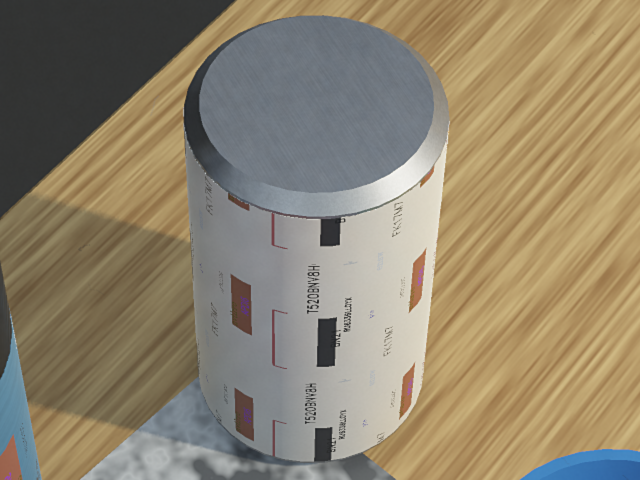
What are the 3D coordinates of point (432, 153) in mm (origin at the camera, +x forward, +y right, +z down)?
(483, 27, -21)

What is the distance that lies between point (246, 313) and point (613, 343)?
135 mm

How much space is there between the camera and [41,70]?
107.5 cm

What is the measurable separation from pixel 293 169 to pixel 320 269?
0.093 feet

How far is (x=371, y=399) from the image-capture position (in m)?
0.544

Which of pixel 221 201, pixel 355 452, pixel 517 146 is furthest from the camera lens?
pixel 517 146

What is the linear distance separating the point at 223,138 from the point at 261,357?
0.234ft

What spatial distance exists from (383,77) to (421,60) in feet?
0.041

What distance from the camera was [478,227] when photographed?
621 mm

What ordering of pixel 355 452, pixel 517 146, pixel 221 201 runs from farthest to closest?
pixel 517 146 > pixel 355 452 > pixel 221 201

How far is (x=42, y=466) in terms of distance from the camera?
0.566 meters

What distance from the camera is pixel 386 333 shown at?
522 millimetres

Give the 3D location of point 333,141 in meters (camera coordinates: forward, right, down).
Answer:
(0.481, 0.003, -0.024)

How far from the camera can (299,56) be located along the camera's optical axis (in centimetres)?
49.8

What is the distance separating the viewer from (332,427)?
549 mm

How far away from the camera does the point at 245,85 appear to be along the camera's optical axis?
19.36 inches

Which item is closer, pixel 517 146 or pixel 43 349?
pixel 43 349

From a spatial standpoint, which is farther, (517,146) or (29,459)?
(517,146)

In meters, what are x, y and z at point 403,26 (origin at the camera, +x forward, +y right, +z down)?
(0.672, 0.028, -0.072)

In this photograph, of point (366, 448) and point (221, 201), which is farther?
point (366, 448)

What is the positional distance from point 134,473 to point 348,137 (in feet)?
0.449

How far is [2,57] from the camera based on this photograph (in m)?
1.036

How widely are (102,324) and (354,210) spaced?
0.147m
